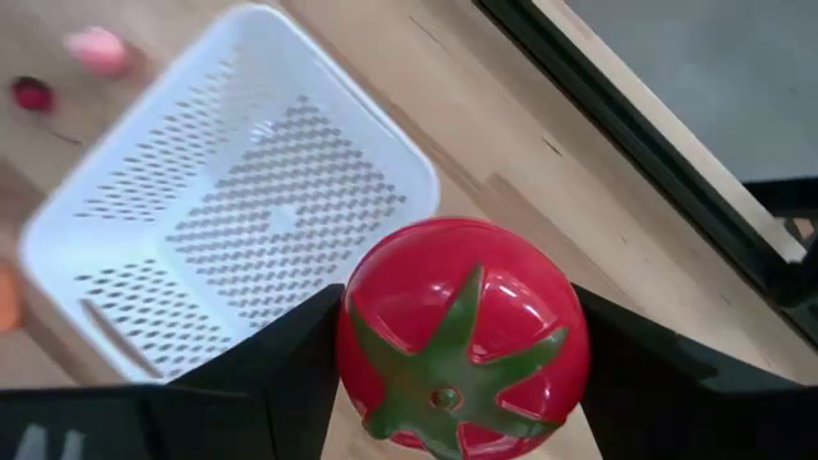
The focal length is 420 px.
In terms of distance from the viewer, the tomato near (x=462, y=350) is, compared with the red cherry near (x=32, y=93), closer.
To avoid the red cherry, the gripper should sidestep right.
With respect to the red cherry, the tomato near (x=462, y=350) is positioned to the right in the frame.
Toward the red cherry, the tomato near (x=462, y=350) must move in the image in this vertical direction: up.
